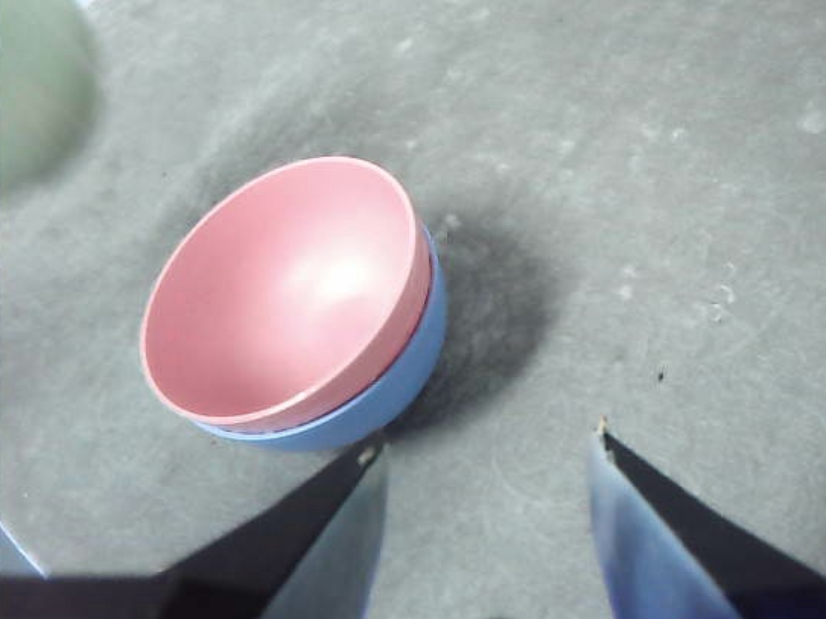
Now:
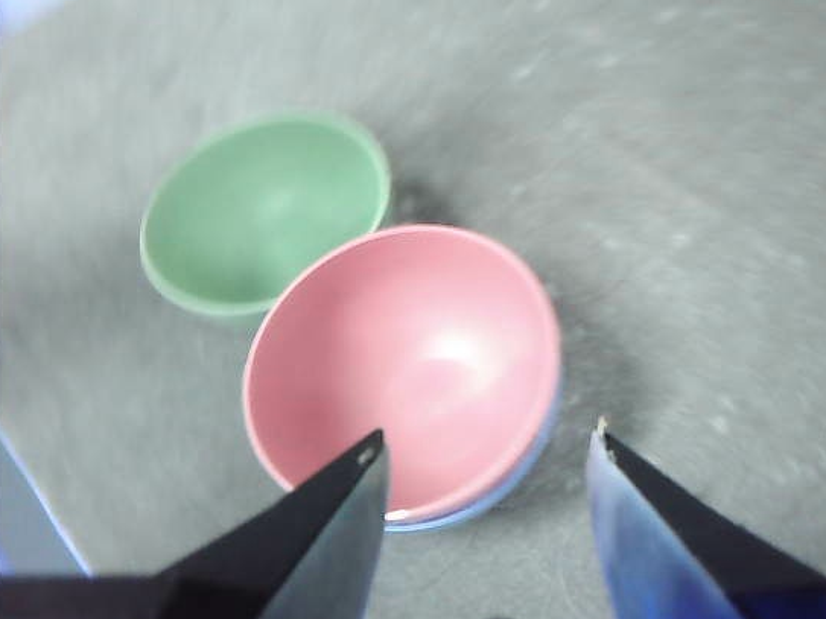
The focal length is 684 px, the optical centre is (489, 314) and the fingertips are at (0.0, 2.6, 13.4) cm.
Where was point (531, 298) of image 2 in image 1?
[403, 206]
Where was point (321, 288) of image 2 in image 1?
[212, 243]
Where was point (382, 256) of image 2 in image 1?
[267, 201]
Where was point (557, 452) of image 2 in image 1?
[477, 357]
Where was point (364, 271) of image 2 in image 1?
[252, 221]
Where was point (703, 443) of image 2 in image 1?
[612, 312]
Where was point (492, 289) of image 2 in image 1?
[368, 208]
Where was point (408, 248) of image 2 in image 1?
[289, 187]
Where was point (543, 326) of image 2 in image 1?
[413, 227]
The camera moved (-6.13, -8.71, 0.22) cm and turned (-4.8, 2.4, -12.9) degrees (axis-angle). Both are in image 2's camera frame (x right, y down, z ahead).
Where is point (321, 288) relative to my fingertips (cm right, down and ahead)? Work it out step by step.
Same point in image 1: (212, 243)
Lens distortion: small
Without the rotation = (212, 243) rotated by (4.8, -2.4, 12.9) degrees = (204, 117)
Disparity in y = 117 − 288 = -171 px
Pixels from centre = 117 − 314 = -197 px
Depth = (focal length × move down − pixels from centre × move ahead) ÷ disparity = (684 × (-8.71) − (-197) × 0.22) ÷ (-171) = (-5957.64 − (-43.34)) ÷ (-171) = -5914.3 ÷ (-171) = 34.6 cm
Right of the camera = (x − centre x) × depth ÷ focal length = (321 − 489) × 34.6 ÷ 684 = -8.5 cm
Down from the camera = (y − centre y) × depth ÷ focal length = (288 − 314) × 34.6 ÷ 684 = -1.3 cm
Offset = (right, down, depth) − fingertips = (-8.5, -1.3, 34.6) − (0.0, 2.6, 13.4) = (-8.5, -3.9, 21.2) cm
Between the fingers? no
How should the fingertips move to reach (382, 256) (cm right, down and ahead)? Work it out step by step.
Same point in image 1: (267, 201)
Lens distortion: small
Without the rotation = (267, 201) rotated by (4.8, -2.4, 12.9) degrees = (269, 88)
Disparity in y = 88 − 256 = -168 px
Pixels from centre = 88 − 314 = -226 px
Depth = (focal length × move down − pixels from centre × move ahead) ÷ disparity = (684 × (-8.71) − (-226) × 0.22) ÷ (-168) = (-5957.64 − (-49.72)) ÷ (-168) = -5907.92 ÷ (-168) = 35.2 cm
Right of the camera = (x − centre x) × depth ÷ focal length = (382 − 489) × 35.2 ÷ 684 = -5.5 cm
Down from the camera = (y − centre y) × depth ÷ focal length = (256 − 314) × 35.2 ÷ 684 = -3.0 cm
Offset = (right, down, depth) − fingertips = (-5.5, -3.0, 35.2) − (0.0, 2.6, 13.4) = (-5.5, -5.6, 21.8) cm
Between the fingers? no
